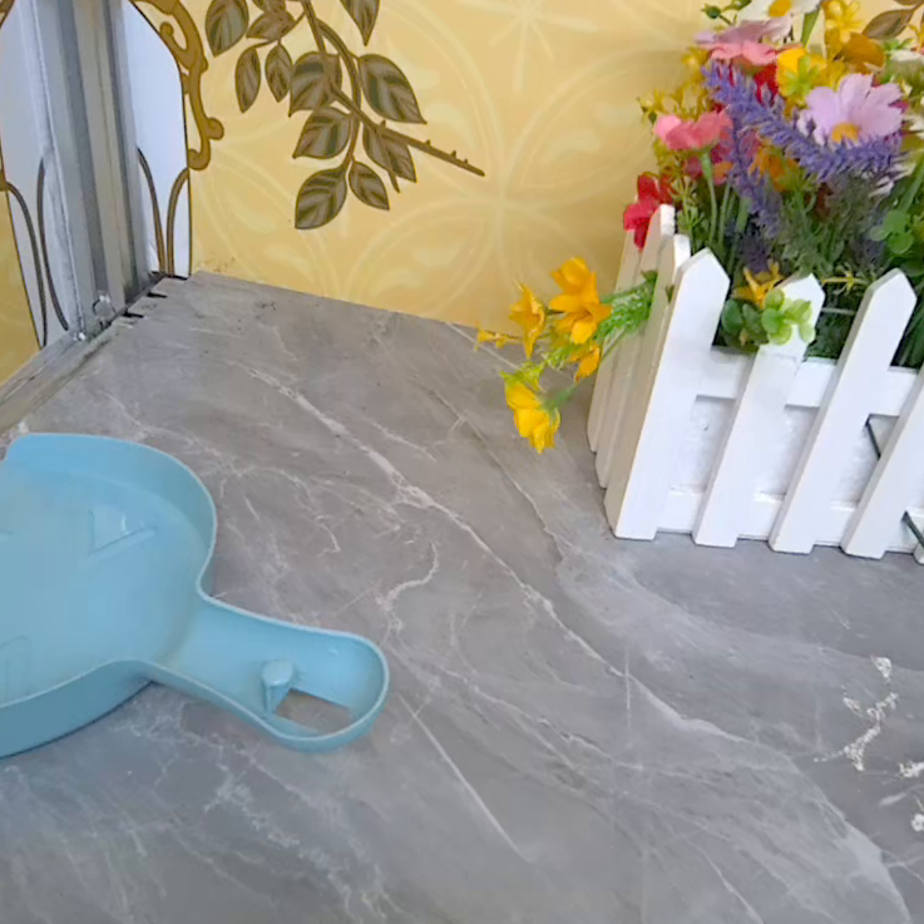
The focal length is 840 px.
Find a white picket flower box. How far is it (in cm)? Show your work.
Location: (730, 443)
Endpoints: (838, 545), (898, 273)
Apparent size = sqrt((898 - 838)^2 + (545 - 273)^2) = 279 px
Physical size ≈ 11.9 cm
Distance = focal length * physical size / apparent size = 840 * 11.9 / 279 = 35.8 cm
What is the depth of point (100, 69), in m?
0.456
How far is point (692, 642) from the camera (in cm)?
32.1
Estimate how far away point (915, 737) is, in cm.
30.0
